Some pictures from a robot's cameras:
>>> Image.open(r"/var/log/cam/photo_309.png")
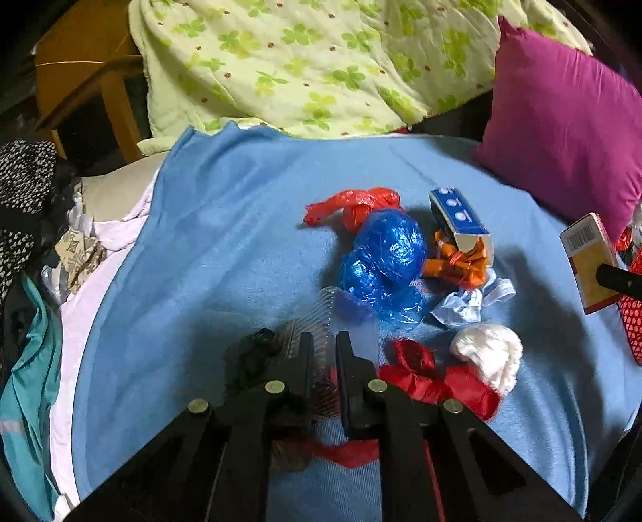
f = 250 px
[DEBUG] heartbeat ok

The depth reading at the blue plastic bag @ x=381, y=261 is 19 cm.
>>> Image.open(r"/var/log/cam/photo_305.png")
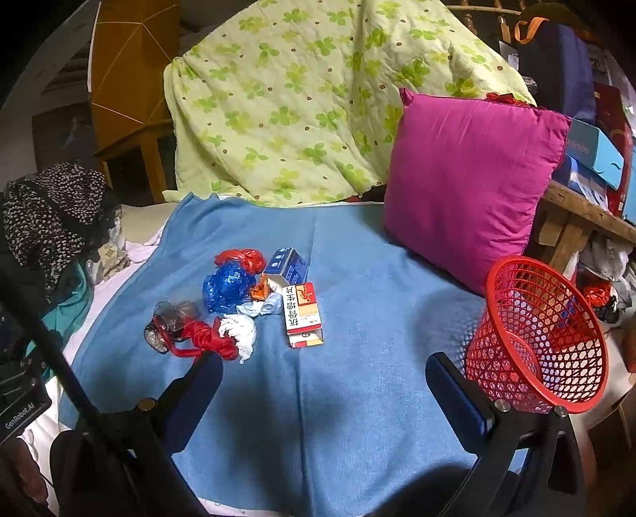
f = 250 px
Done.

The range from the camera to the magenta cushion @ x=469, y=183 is 32 cm.
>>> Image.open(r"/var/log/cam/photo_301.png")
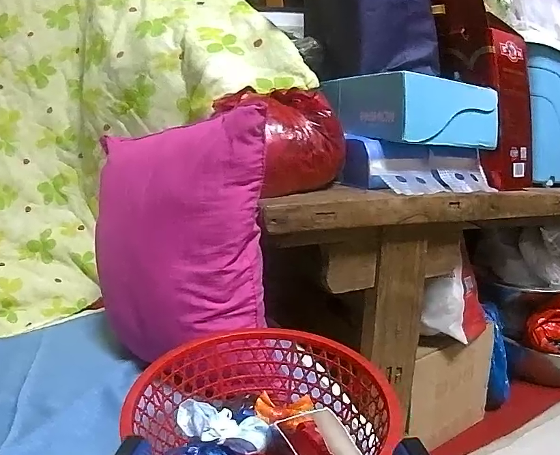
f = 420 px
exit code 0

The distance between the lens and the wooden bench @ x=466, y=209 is 64 cm.
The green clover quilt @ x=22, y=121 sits 105 cm from the camera.
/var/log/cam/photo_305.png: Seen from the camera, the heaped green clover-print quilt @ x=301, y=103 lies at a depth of 83 cm.
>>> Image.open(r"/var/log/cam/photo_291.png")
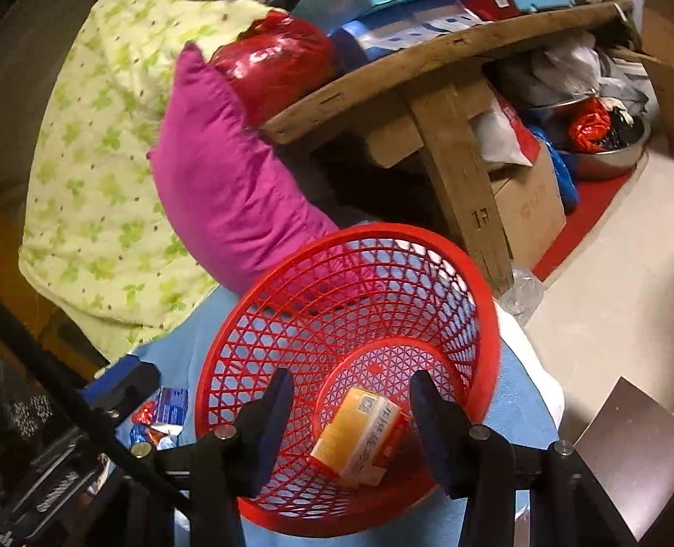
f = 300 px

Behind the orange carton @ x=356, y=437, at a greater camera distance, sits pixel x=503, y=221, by 39 cm.
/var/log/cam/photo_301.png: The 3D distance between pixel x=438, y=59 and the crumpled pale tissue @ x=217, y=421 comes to 74 cm.
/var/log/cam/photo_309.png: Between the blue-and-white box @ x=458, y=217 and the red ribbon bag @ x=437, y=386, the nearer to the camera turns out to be the red ribbon bag.
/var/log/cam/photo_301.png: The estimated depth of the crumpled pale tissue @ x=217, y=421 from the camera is 30 cm.
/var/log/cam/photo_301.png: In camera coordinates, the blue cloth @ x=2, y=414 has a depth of 51 cm.
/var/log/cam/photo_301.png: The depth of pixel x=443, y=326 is 79 cm.
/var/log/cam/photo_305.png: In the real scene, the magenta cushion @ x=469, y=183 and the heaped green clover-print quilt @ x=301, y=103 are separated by 84 cm, point to point.
